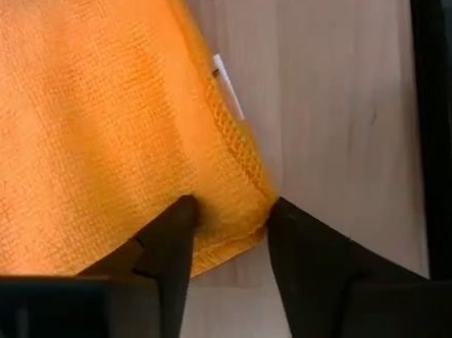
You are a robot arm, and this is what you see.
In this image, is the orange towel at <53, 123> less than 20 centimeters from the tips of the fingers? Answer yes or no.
Yes.
